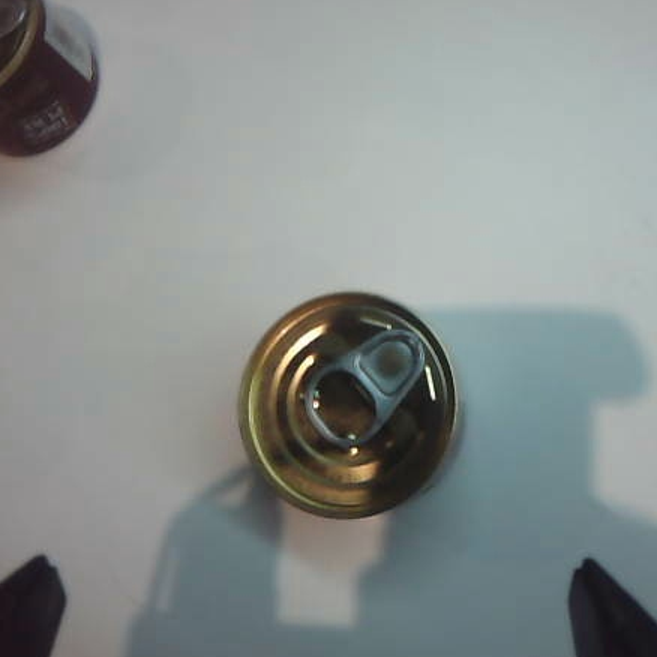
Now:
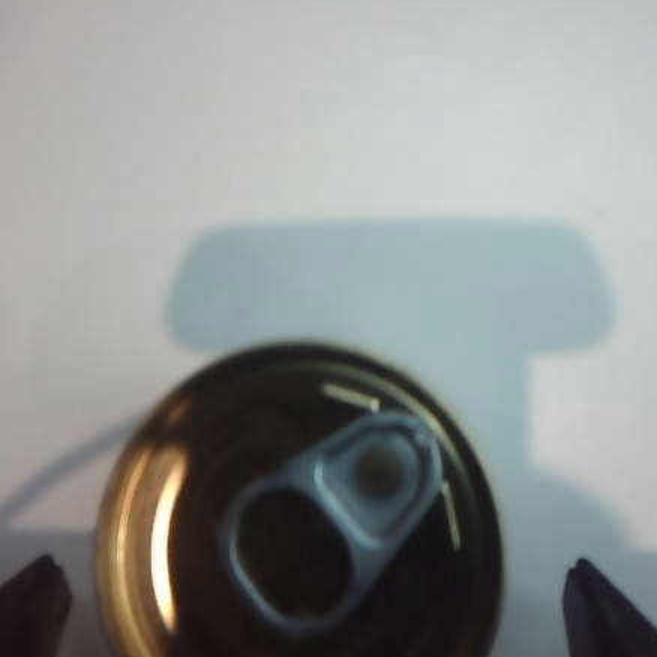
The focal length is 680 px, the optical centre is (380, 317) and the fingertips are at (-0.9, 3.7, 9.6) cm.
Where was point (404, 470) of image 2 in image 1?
[404, 360]
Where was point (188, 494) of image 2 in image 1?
[290, 378]
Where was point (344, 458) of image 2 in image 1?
[371, 354]
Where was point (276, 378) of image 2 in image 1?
[335, 314]
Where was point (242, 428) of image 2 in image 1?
[317, 341]
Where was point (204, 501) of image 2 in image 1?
[299, 384]
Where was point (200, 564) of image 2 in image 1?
[296, 413]
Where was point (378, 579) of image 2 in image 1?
[390, 417]
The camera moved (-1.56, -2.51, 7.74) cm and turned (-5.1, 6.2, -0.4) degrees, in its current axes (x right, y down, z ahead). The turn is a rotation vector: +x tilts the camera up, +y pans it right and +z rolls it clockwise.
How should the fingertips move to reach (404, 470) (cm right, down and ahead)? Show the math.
In image 1: (404, 360)
Lens distortion: small
Corrected for the turn = (404, 360) rotated by (5.1, -6.2, 0.4) degrees = (330, 299)
Disparity in y = 299 - 470 = -171 px
Pixels from centre = 299 - 317 = -18 px
Depth = (focal length * move down - pixels from centre * move ahead) / disparity = (680 * (-2.51) - (-18) * 7.74) / (-171) = (-1706.8 - (-139.32)) / (-171) = -1567.48 / (-171) = 9.2 cm
Right of the camera = (x - centre x) * depth / focal length = (404 - 380) * 9.2 / 680 = 0.3 cm
Down from the camera = (y - centre y) * depth / focal length = (470 - 317) * 9.2 / 680 = 2.1 cm
Offset = (right, down, depth) - fingertips = (0.3, 2.1, 9.2) - (-0.9, 3.7, 9.6) = (1.2, -1.6, -0.4) cm
Is that point where the fingertips would close? maybe
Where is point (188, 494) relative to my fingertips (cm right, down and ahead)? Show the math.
In image 1: (290, 378)
Lens distortion: small
Corrected for the turn = (290, 378) rotated by (5.1, -6.2, 0.4) degrees = (214, 317)
Disparity in y = 317 - 494 = -177 px
Pixels from centre = 317 - 317 = 0 px
Depth = (focal length * move down - pixels from centre * move ahead) / disparity = (680 * (-2.51) - 0 * 7.74) / (-177) = (-1706.8 - 0) / (-177) = -1706.8 / (-177) = 9.6 cm
Right of the camera = (x - centre x) * depth / focal length = (188 - 380) * 9.6 / 680 = -2.7 cm
Down from the camera = (y - centre y) * depth / focal length = (494 - 317) * 9.6 / 680 = 2.5 cm
Offset = (right, down, depth) - fingertips = (-2.7, 2.5, 9.6) - (-0.9, 3.7, 9.6) = (-1.8, -1.2, 0.0) cm
Is that point where the fingertips would close? maybe
